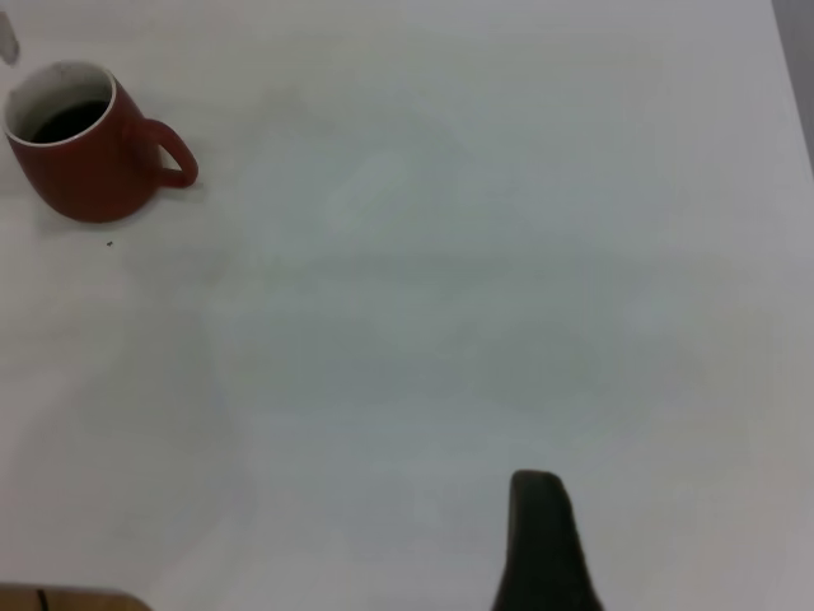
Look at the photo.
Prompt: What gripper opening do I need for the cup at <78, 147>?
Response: 8.8 cm

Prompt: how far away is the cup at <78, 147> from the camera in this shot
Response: 51.1 cm

